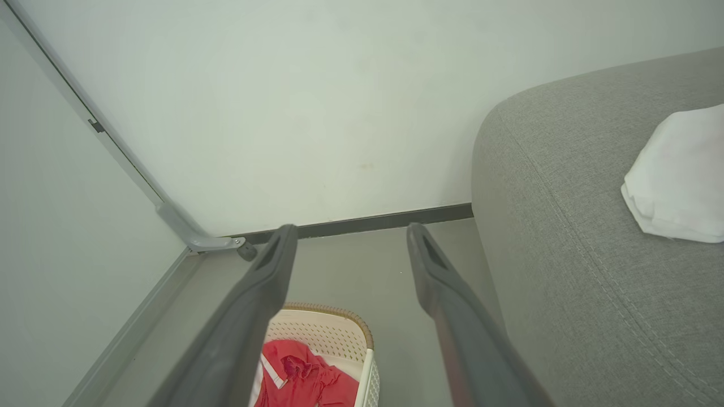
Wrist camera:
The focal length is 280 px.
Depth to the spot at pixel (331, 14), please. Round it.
46 centimeters
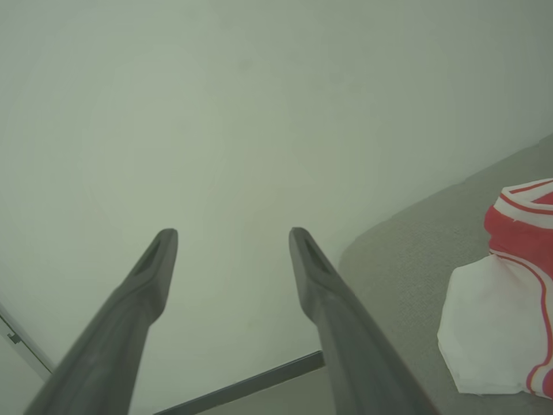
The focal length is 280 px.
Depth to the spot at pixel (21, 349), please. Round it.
65 centimeters
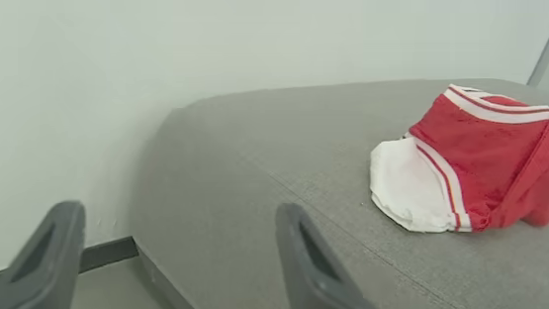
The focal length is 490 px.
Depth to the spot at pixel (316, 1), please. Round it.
85 centimeters
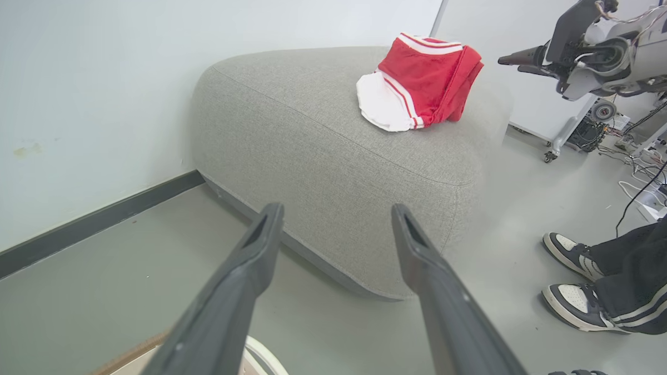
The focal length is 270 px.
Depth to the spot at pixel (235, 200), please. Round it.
54 centimeters
